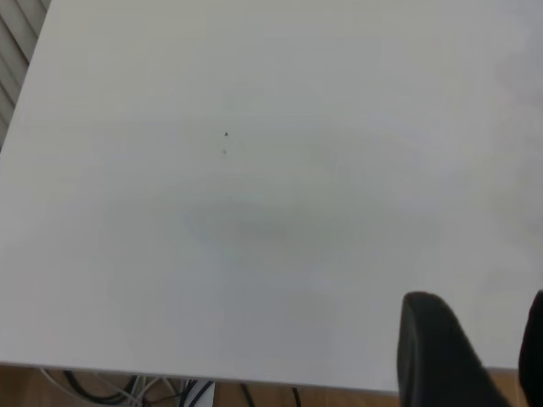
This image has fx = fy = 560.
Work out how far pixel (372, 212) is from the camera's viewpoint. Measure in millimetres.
503
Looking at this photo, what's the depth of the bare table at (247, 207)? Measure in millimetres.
506
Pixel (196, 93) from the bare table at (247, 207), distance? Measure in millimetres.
141
